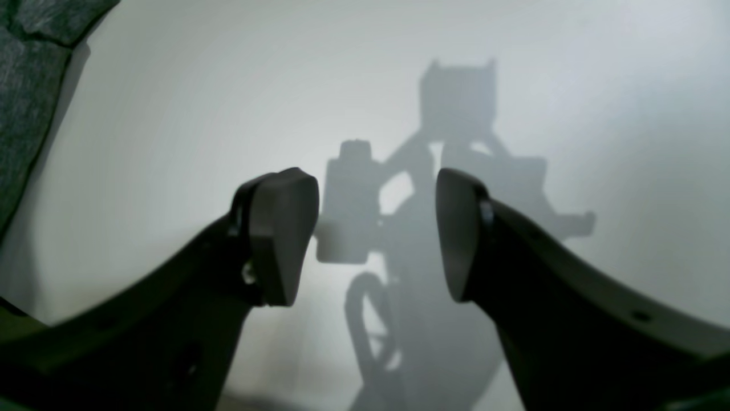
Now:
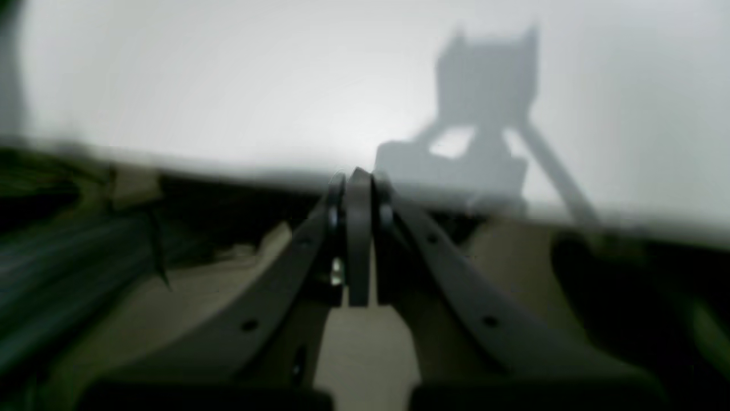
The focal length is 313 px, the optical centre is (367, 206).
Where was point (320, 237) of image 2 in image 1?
on the gripper
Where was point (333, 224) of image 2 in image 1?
on the gripper
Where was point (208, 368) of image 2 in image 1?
on the gripper
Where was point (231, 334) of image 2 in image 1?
on the gripper
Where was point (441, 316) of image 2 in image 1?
on the gripper
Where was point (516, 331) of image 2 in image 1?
on the gripper
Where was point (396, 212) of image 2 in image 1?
on the gripper
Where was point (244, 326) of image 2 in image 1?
on the gripper
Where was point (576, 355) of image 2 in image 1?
on the gripper
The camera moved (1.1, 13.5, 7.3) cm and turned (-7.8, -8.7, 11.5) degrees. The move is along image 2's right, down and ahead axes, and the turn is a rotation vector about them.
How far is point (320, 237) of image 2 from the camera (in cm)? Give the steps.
Same point in image 1: it moves with the camera, so can't triangulate
Depth ~ 8.3 cm
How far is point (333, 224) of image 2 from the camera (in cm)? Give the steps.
Same point in image 1: it moves with the camera, so can't triangulate
Depth ~ 9.1 cm
